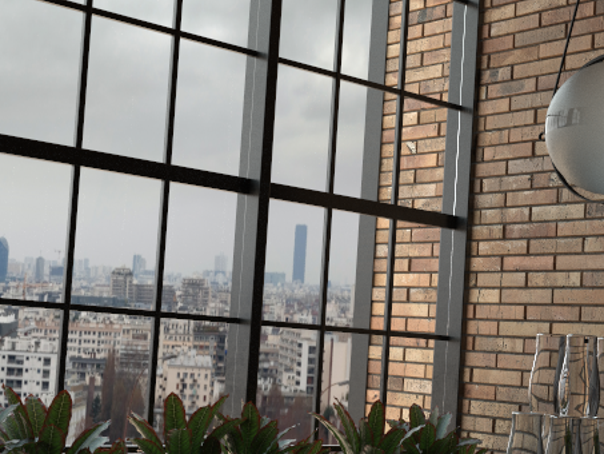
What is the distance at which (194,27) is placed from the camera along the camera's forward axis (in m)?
4.60

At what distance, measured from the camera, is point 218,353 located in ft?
15.1

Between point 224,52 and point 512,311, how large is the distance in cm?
172

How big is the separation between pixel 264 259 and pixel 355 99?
2.98ft

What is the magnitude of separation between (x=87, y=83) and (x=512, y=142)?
2.04m

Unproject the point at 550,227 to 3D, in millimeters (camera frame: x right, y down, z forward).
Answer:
(1070, 4, 5152)

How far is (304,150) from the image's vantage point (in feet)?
16.2

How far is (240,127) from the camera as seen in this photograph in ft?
15.5

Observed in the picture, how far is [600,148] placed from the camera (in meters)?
2.91

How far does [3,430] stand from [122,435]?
48 cm

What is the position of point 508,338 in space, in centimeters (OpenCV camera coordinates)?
(91, 49, 525)

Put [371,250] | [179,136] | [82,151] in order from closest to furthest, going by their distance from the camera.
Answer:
1. [82,151]
2. [179,136]
3. [371,250]

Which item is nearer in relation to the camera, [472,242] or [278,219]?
[278,219]

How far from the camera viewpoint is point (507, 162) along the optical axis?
537 centimetres

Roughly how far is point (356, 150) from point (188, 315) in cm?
114

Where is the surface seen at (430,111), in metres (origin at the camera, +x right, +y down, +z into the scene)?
(0.58, -0.53, 5.45)

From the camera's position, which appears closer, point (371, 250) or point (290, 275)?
point (290, 275)

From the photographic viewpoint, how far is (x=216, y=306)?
4614 mm

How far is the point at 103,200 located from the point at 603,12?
90.0 inches

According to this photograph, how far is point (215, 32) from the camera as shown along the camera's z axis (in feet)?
15.3

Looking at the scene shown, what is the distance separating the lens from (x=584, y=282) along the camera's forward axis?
4974mm

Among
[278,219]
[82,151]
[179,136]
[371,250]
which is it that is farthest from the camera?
[371,250]
